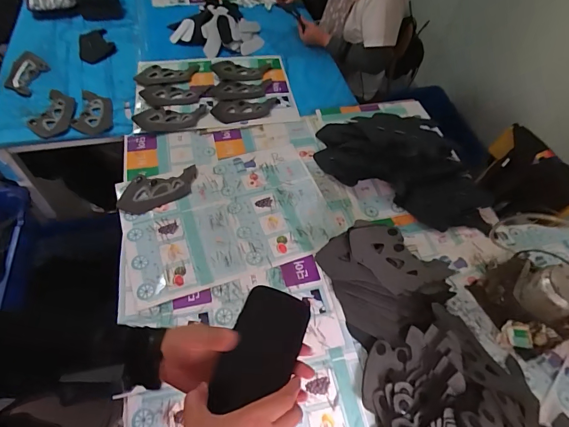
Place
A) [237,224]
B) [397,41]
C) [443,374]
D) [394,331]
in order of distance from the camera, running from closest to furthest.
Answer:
1. [443,374]
2. [394,331]
3. [237,224]
4. [397,41]

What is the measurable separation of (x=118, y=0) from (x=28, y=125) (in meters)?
0.762

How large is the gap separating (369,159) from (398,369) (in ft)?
1.787

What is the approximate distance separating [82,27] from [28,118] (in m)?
0.539

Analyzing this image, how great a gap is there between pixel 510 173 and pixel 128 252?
1.328m

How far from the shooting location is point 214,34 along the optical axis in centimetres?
142.4

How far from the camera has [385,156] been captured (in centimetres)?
99.8

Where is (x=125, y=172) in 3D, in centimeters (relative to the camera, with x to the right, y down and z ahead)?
(-46.9, -12.0, 107.1)

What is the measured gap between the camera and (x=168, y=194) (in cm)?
100.9

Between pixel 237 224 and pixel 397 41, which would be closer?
pixel 237 224

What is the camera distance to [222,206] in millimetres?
984

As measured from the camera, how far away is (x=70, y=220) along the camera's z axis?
1.461 meters

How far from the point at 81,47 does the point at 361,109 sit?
1.116m

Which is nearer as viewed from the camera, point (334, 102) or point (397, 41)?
point (334, 102)

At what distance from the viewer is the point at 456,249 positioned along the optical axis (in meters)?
0.967

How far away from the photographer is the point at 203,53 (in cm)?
137.1

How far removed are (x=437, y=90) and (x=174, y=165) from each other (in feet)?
6.909

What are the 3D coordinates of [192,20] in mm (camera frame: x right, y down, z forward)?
(-379, -793, 1500)

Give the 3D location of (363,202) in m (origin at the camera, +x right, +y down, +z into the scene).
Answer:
(0.223, -0.030, 1.022)

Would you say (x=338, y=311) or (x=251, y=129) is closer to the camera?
(x=338, y=311)

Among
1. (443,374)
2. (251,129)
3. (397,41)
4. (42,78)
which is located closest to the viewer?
(443,374)

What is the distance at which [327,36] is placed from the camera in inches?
57.97
